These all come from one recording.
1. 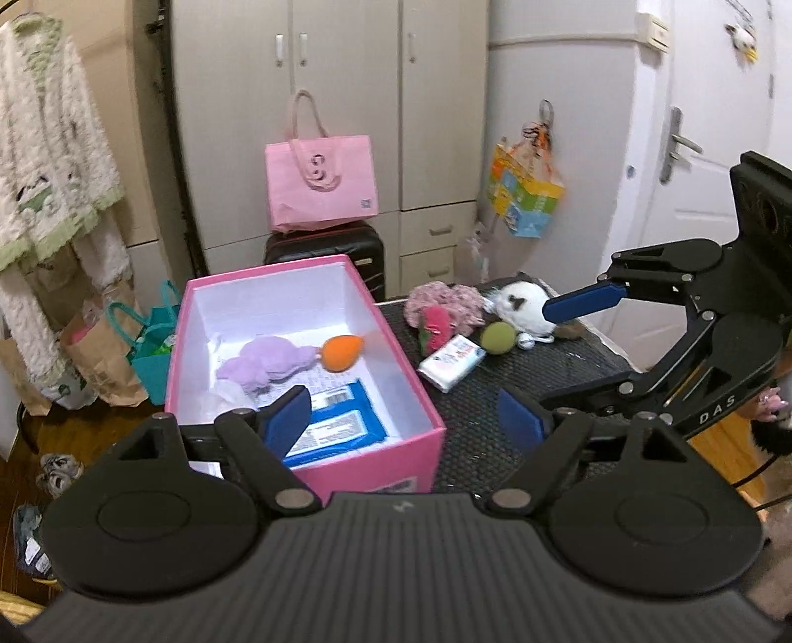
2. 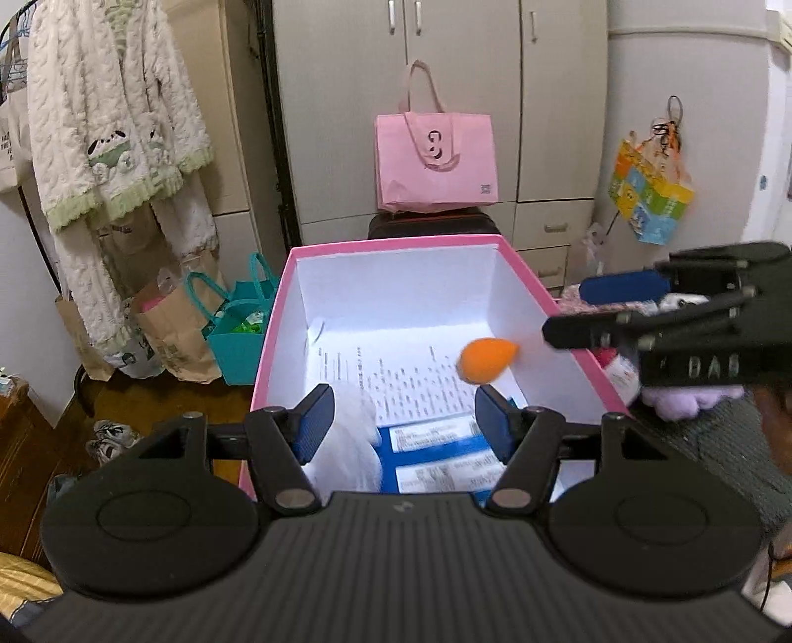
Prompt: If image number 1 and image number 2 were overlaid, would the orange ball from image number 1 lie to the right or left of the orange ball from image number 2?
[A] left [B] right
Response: A

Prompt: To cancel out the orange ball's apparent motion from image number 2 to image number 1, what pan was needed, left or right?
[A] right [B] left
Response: B

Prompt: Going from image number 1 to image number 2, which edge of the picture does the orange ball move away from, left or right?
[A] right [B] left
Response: B

